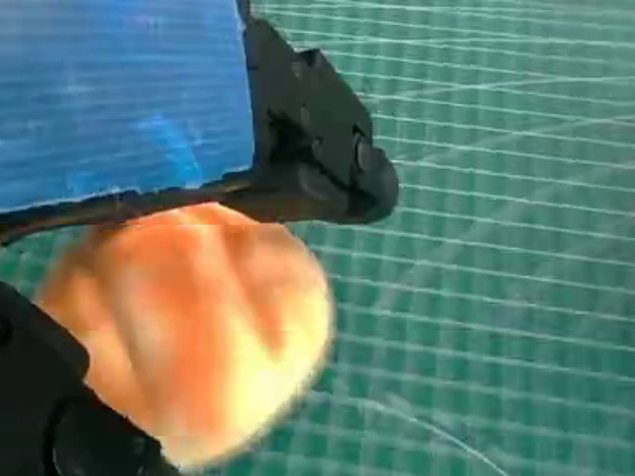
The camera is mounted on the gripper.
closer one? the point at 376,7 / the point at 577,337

the point at 577,337

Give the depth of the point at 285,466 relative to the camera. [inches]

approx. 6.8 in

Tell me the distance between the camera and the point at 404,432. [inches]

approx. 7.1 in

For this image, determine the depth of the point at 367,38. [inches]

approx. 10.3 in

